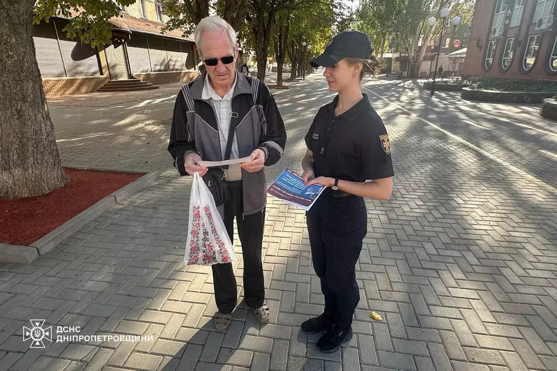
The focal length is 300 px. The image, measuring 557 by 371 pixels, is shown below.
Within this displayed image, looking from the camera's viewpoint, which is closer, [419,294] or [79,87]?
[419,294]

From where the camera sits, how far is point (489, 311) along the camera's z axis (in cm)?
276

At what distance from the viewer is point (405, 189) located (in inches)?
216

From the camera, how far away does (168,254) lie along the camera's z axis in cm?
363

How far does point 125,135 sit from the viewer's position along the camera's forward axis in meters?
9.52

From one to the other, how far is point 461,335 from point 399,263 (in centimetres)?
101

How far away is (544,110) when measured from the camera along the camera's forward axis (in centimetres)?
1148

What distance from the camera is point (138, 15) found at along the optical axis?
24.6 m

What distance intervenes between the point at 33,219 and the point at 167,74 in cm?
2693

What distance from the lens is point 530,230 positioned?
13.4ft

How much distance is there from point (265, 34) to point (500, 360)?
19.2 m

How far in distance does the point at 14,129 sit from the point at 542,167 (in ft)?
32.1

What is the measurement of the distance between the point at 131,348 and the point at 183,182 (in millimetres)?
3728

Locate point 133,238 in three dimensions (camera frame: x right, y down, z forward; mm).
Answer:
(-1913, 701, 3945)

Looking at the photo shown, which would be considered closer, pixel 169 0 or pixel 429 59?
pixel 169 0

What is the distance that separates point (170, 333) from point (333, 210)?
1776 millimetres

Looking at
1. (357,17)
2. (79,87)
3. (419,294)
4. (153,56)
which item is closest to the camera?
(419,294)

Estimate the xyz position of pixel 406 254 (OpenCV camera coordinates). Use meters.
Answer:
(1.55, 0.84, 3.62)

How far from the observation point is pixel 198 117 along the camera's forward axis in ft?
6.95

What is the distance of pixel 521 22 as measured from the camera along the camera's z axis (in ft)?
66.8

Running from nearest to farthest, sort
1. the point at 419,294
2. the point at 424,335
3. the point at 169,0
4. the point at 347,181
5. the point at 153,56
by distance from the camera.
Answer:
the point at 347,181
the point at 424,335
the point at 419,294
the point at 169,0
the point at 153,56

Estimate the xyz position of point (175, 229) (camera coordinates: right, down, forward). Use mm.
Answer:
(-1441, 612, 4176)

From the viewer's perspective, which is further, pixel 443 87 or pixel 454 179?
pixel 443 87
